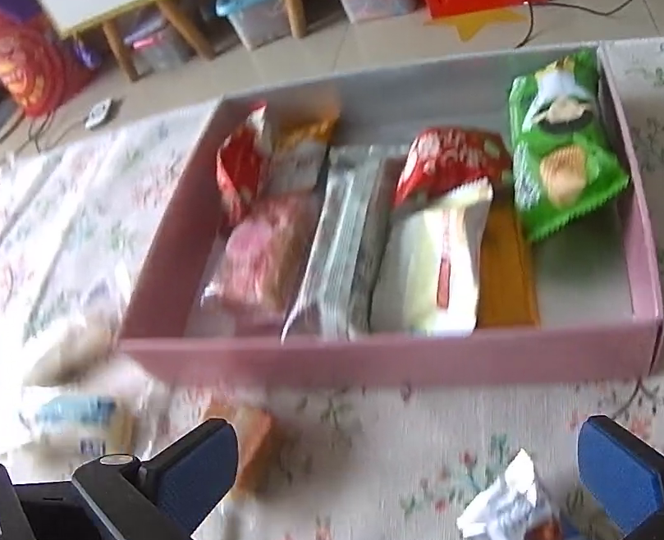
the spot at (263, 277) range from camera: 0.31m.
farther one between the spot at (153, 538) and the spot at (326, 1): The spot at (326, 1).
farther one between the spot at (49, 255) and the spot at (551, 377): The spot at (49, 255).
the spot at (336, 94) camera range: 0.38m.
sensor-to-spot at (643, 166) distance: 0.30m.
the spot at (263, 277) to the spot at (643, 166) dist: 0.21m.
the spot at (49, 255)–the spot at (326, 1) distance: 0.95m.
